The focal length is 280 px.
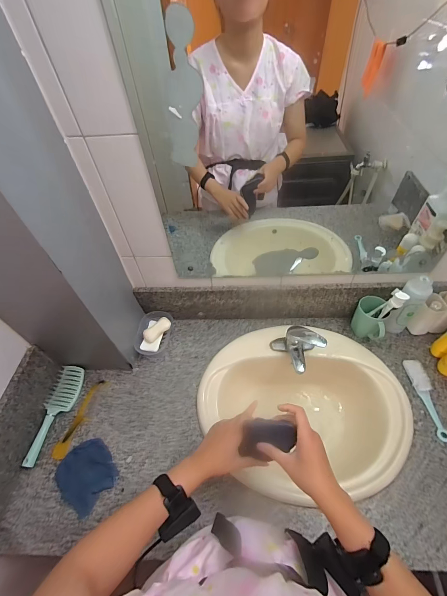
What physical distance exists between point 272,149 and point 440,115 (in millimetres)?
587

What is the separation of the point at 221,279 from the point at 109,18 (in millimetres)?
552

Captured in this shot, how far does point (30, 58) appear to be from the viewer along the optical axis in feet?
1.406

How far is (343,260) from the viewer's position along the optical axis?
1.026 metres

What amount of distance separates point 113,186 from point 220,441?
56.1 cm

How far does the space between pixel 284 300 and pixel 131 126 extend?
0.573 meters

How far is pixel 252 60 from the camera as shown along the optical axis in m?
0.921

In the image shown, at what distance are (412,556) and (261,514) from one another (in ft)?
0.955

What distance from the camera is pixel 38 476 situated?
0.646 meters

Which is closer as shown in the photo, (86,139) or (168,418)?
(86,139)

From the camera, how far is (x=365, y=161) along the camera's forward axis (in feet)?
4.108

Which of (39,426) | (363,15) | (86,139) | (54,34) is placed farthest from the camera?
(363,15)

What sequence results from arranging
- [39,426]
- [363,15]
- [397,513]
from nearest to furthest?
[397,513]
[39,426]
[363,15]

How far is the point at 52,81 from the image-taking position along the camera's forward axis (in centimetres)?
45.1

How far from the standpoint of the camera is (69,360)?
81.4 cm

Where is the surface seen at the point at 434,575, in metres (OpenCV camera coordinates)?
(0.718, 0.948, 0.940)

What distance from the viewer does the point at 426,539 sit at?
1.789ft

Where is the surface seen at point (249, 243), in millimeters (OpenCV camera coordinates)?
(107, -226, 1149)

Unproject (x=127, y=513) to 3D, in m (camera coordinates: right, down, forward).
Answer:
(-0.139, 0.311, 0.399)

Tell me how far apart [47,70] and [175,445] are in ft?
2.568

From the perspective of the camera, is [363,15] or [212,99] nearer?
[212,99]

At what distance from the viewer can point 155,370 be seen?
80.7cm

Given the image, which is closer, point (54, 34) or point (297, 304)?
point (54, 34)
